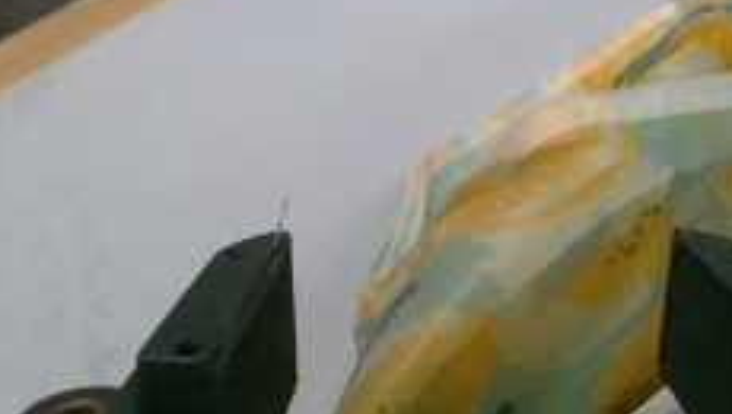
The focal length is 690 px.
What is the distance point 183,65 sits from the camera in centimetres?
44.3

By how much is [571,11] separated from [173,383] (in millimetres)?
260

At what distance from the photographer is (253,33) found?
41.8cm

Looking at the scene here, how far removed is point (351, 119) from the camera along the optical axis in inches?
12.98

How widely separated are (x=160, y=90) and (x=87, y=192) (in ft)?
0.254

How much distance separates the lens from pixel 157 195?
385 mm

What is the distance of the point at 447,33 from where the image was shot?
1.063 feet

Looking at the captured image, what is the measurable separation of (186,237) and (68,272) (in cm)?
8.0

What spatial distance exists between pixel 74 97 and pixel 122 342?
0.202 m

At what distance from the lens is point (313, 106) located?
0.351 metres

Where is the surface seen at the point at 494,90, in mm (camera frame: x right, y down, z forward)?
(54, -48, 289)

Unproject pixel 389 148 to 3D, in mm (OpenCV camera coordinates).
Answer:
(11, -26, 306)

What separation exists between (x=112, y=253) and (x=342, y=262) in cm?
15.5

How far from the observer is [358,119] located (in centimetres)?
32.8

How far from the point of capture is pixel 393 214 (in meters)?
0.286

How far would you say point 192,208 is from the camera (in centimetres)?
36.4

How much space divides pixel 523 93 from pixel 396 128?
60 millimetres

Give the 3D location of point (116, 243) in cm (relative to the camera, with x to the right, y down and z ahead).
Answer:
(-13.5, 2.0, 38.0)
